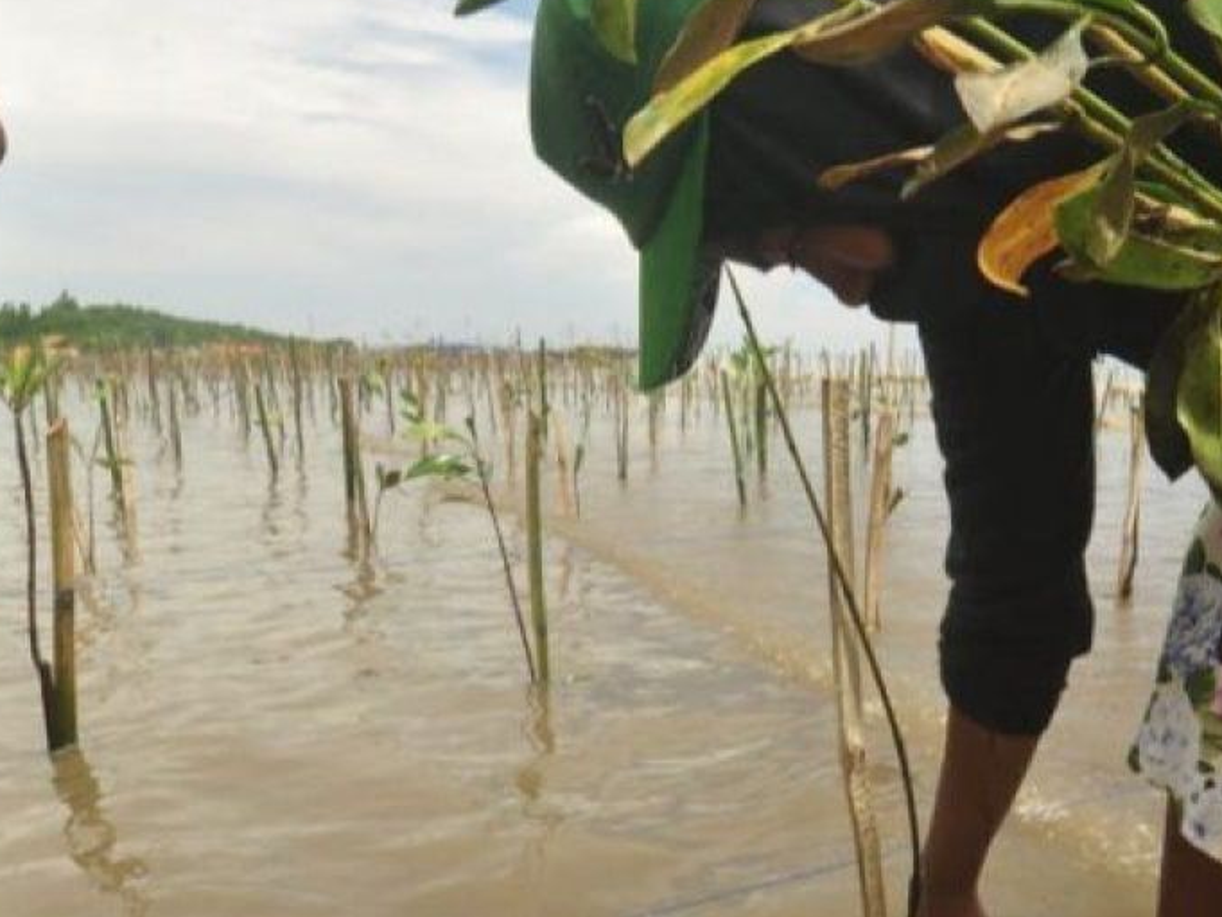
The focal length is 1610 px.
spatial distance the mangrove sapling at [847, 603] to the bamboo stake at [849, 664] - 9 centimetres
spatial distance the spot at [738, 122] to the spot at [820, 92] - 6 centimetres
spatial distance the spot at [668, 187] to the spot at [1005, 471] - 51 centimetres
